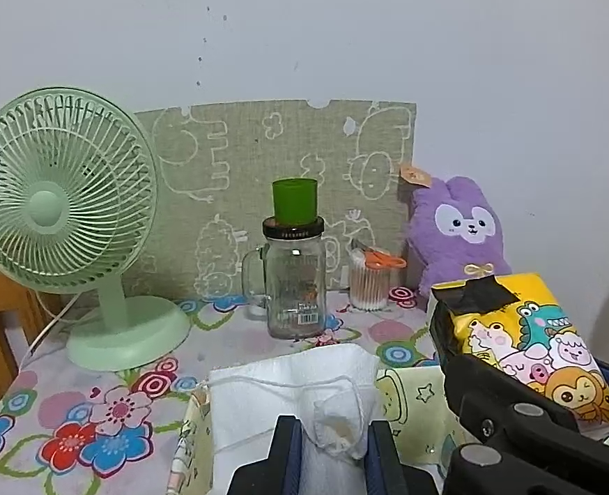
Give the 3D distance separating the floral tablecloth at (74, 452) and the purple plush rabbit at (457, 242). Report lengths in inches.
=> Around 19.7 inches, point to point.
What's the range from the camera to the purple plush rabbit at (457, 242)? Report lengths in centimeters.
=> About 53.1 centimeters.
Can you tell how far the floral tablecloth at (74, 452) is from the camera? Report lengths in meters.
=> About 0.322 meters.
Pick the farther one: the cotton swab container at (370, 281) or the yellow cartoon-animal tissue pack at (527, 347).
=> The cotton swab container is the more distant one.
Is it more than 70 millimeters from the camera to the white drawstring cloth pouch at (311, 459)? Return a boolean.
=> True
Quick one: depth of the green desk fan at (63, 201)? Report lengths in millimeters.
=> The camera is 350 millimeters from the green desk fan at (63, 201).
